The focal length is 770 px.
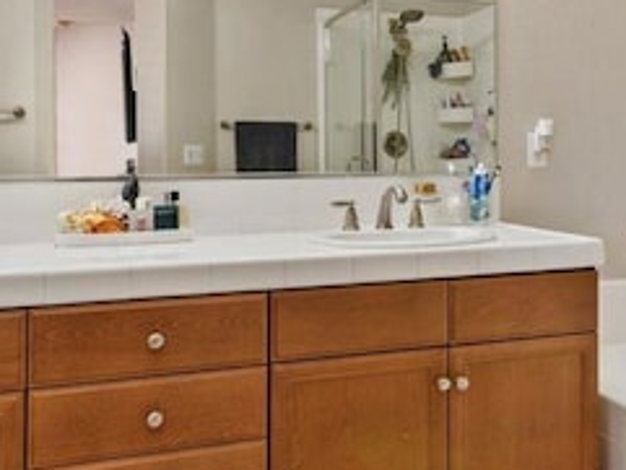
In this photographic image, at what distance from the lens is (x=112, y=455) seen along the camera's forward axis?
1.57 meters

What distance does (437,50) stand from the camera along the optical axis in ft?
7.45

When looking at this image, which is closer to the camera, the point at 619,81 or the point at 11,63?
the point at 11,63

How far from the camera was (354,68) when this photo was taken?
2220 millimetres

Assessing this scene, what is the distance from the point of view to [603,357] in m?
2.32

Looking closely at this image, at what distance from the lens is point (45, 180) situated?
2009 mm

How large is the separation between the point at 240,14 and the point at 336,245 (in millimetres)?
720

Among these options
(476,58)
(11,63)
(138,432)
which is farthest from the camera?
(476,58)

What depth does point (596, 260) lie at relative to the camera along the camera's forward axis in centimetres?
183

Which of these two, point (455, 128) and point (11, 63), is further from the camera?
point (455, 128)

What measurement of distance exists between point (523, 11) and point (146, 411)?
1.59 meters

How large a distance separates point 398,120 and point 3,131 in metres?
1.06

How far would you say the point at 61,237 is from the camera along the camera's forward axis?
1.93 meters

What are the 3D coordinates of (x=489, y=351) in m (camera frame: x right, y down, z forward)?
(0.42, 0.26, 1.79)

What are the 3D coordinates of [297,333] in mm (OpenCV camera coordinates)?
(-24, 200, 1658)

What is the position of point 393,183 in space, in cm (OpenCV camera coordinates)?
(25, -16, 228)

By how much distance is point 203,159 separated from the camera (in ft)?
6.98

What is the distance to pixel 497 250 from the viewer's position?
1768mm

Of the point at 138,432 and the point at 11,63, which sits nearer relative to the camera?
the point at 138,432

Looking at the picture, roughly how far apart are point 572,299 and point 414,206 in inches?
22.2

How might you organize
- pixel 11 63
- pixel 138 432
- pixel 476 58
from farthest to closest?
pixel 476 58 → pixel 11 63 → pixel 138 432

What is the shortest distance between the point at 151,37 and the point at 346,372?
102 centimetres

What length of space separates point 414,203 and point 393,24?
54 cm
